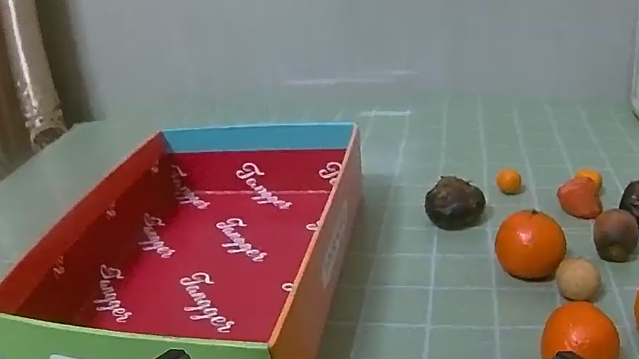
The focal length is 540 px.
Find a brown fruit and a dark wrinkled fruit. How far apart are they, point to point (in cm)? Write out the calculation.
Brown fruit: pixel (617, 230), depth ≈ 30.4 cm
Dark wrinkled fruit: pixel (453, 204), depth ≈ 35.4 cm
Offset across the image ≈ 9.7 cm
Depth offset = 35.4 - 30.4 = 5.0 cm
Distance = √(offset across the image² + depth offset²) = √(9.7² + 5.0²) = 10.9 cm
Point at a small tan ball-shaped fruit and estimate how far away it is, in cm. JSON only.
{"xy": [578, 279], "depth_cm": 27.4}
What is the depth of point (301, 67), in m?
0.638
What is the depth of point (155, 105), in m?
0.694
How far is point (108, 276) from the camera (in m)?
0.331
